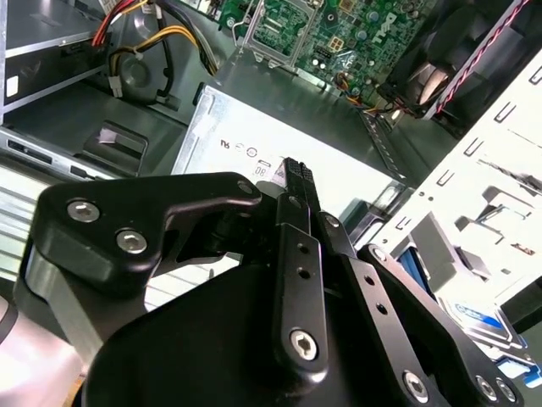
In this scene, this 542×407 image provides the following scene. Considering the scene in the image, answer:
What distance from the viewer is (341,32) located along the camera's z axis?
11.51 inches

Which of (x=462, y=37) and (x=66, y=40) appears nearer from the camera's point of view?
(x=462, y=37)

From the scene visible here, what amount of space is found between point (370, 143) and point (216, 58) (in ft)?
0.558

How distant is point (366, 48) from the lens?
11.79 inches

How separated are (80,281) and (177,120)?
12.24 inches

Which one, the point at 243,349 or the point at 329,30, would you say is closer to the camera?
the point at 243,349

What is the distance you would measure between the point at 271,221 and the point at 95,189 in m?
0.054

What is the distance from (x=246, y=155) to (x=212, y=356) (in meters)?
0.159

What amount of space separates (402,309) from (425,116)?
12.8 cm

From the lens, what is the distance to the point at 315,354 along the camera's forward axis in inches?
2.50

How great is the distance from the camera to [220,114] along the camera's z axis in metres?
0.196

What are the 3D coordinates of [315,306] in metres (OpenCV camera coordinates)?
(0.010, 0.023, 0.075)

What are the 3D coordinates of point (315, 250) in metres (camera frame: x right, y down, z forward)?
(0.013, 0.014, 0.097)

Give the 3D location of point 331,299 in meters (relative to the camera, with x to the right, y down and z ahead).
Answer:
(0.017, 0.027, 0.092)

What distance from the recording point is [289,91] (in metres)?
0.259

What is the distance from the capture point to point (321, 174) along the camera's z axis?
215mm

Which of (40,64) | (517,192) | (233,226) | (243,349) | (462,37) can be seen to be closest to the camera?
(243,349)

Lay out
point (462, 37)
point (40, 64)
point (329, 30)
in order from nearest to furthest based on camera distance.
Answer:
point (462, 37), point (40, 64), point (329, 30)

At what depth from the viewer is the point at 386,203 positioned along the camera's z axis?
0.222 m

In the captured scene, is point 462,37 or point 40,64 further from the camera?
point 40,64

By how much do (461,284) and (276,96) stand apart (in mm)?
217

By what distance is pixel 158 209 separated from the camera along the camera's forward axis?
3.34 inches

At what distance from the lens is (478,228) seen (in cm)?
40.5
